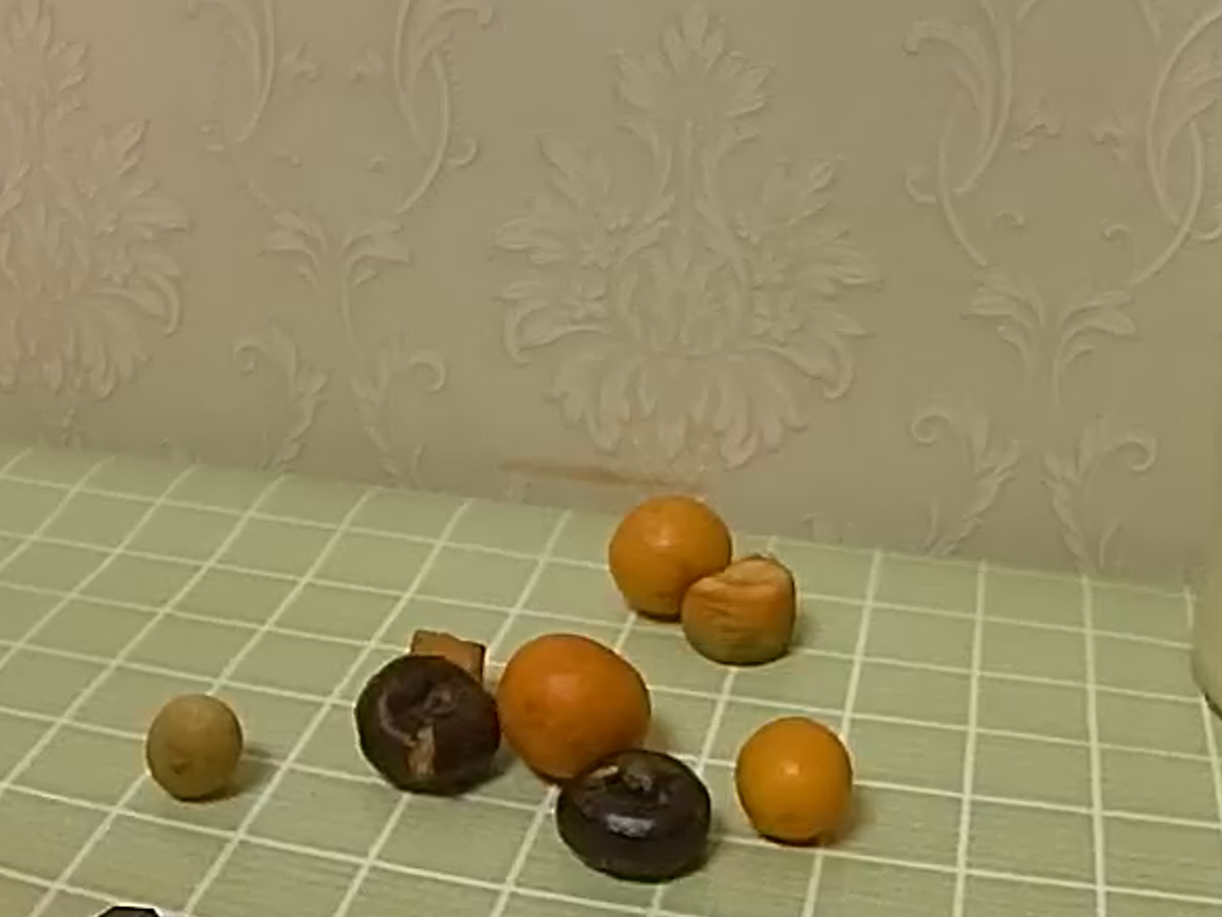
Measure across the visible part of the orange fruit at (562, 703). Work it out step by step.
Physical span ~ 4.0 cm
Edge pixels: (502, 733), (634, 669)
Apparent span = sqrt((634 - 502)**2 + (733 - 669)**2) = 147 px
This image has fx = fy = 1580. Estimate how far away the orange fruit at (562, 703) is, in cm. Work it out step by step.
Distance = focal length * physical span / apparent span = 1580 * 4.0 / 147 = 43.0 cm
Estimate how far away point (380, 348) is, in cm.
59.0
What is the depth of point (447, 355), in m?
0.586
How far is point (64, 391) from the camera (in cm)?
62.3
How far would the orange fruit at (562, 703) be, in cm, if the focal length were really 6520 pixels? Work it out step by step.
Distance = focal length * physical span / apparent span = 6520 * 4.0 / 147 = 177.4 cm
